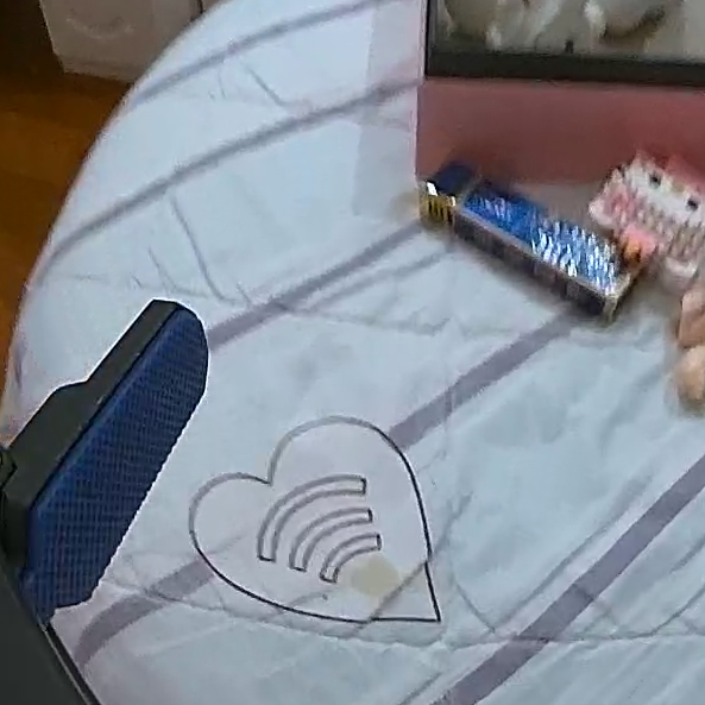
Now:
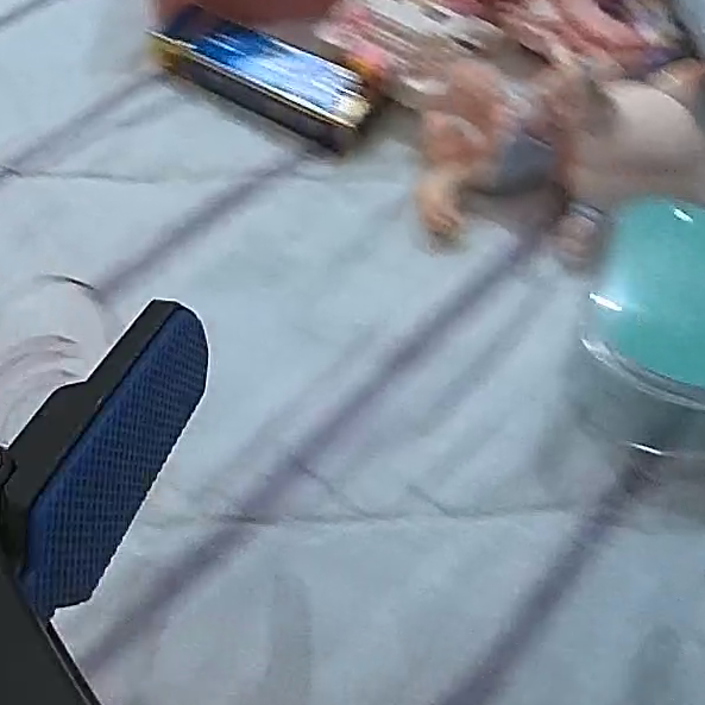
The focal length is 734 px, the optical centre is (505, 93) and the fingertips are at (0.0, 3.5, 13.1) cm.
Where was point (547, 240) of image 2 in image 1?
out of view
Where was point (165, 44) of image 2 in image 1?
[431, 197]
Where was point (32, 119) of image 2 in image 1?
[296, 254]
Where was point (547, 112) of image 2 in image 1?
out of view
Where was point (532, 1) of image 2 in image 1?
out of view
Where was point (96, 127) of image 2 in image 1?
[367, 272]
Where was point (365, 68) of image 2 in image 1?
[630, 247]
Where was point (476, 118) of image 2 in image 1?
out of view
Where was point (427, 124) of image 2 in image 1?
[684, 304]
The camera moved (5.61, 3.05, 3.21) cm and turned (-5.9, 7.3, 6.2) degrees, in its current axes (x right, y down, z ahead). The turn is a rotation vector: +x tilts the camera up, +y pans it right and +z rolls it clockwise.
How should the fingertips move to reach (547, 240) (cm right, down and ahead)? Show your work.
Same point in image 1: out of view, so can't triangulate
Depth ~ 19.5 cm
Right of the camera = (x - centre x) * depth / focal length = (547 - 505) * 19.5 / 734 = 1.1 cm
Down from the camera = (y - centre y) * depth / focal length = (240 - 93) * 19.5 / 734 = 3.9 cm
Offset = (right, down, depth) - fingertips = (1.1, 3.9, 19.5) - (0.0, 3.5, 13.1) = (1.1, 0.4, 6.4) cm
Is that point where the fingertips would close? no
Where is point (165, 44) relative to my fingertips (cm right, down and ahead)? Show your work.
Same point in image 1: (431, 197)
Lens distortion: too large to triangulate
Depth ~ 21.6 cm
Right of the camera ~ -10.8 cm
Down from the camera ~ -1.6 cm
Offset = (right, down, depth) - fingertips = (-10.8, -1.6, 21.6) - (0.0, 3.5, 13.1) = (-10.8, -5.1, 8.5) cm
Is that point where the fingertips would close? no
